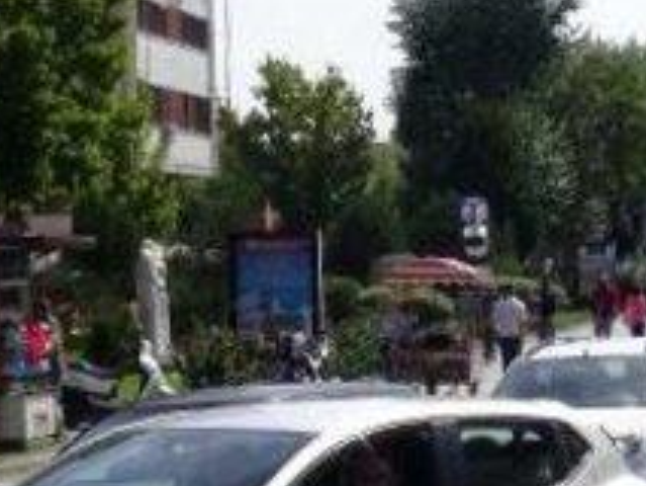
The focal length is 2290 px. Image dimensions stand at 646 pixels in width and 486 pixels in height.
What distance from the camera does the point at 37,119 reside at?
1615 inches

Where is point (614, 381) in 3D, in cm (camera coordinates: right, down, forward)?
(234, 111, 1832)

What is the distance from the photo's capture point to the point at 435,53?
253ft

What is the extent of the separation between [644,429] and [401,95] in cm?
6034

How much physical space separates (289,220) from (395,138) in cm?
1528

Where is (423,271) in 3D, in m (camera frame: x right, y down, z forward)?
(2.35, 0.68, 53.80)

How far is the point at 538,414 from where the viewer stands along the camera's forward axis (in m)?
9.02

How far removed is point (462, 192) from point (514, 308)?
3748 centimetres

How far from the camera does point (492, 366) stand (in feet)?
150

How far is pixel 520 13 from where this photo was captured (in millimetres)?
77285

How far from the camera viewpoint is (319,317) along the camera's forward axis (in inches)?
1362

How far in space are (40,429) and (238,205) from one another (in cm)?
3498

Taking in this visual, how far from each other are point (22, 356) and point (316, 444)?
2025 cm

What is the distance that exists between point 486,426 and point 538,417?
39 cm

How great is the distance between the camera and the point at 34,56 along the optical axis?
136 feet

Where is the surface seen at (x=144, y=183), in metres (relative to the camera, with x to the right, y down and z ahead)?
(-3.62, -1.19, 46.78)

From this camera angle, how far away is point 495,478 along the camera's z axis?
8.60m

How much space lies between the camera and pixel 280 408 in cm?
849
